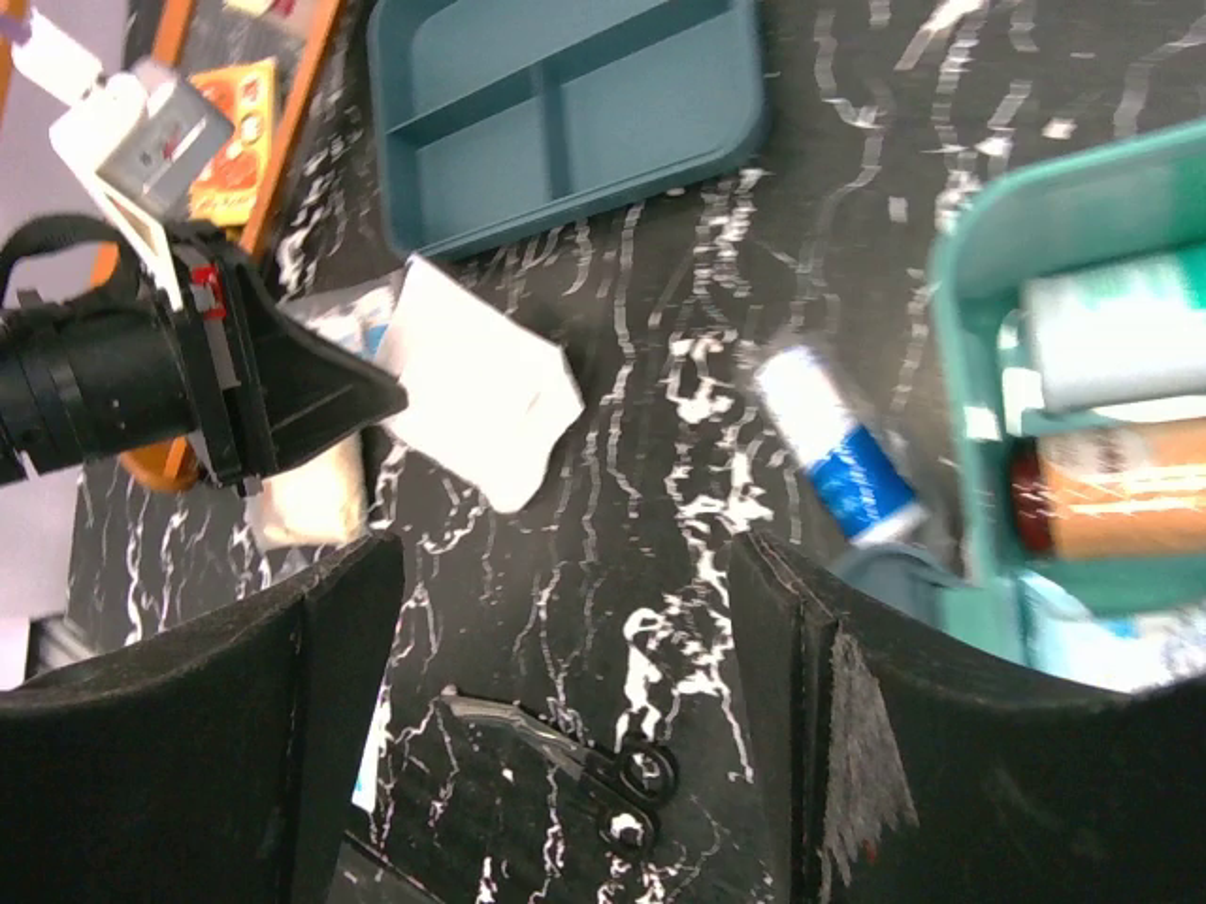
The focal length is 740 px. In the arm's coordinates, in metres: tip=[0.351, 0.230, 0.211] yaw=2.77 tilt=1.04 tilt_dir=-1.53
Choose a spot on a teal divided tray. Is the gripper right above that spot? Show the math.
Teal divided tray: at (530, 117)
Where the gripper would land: (829, 509)
Error right in the image ≈ -0.152 m
Error up in the image ≈ 0.204 m
Image right, in the arm's axes = (cos(yaw), sin(yaw)) = (cos(2.77), sin(2.77)) = (-0.932, 0.363)
Image up, in the arm's axes = (-sin(yaw), cos(yaw)) = (-0.363, -0.932)
Move = error right * image right + error up * image up = -0.152 * (-0.932, 0.363) + 0.204 * (-0.363, -0.932) = (0.068, -0.245) m
Goal = tip + move = (0.351, 0.230) + (0.068, -0.245) = (0.419, -0.015) m
Length of the move = sqrt(0.068^2 + (-0.245)^2) = 0.254 m
Lined up (within 0.02 m)? 0.254 >= 0.02, so no
